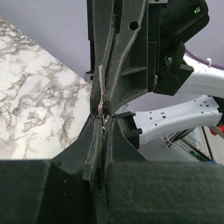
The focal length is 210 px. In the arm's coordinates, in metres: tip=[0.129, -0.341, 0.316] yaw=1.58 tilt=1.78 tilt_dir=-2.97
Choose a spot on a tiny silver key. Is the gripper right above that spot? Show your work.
Tiny silver key: pixel (101, 88)
Spot straight below the gripper: (105, 124)
Error right in the image ≈ -0.014 m
Error up in the image ≈ 0.013 m
Image right, in the arm's axes = (cos(yaw), sin(yaw)) = (cos(1.58), sin(1.58)) = (-0.009, 1.000)
Image up, in the arm's axes = (-sin(yaw), cos(yaw)) = (-1.000, -0.009)
Move = error right × image right + error up × image up = -0.014 × (-0.009, 1.000) + 0.013 × (-1.000, -0.009) = (-0.013, -0.014) m
Goal = tip + move = (0.129, -0.341) + (-0.013, -0.014) = (0.116, -0.355) m
Length of the move = √((-0.013)² + (-0.014)²) = 0.019 m
Lined up (within 0.02 m)? 0.019 < 0.02, so yes
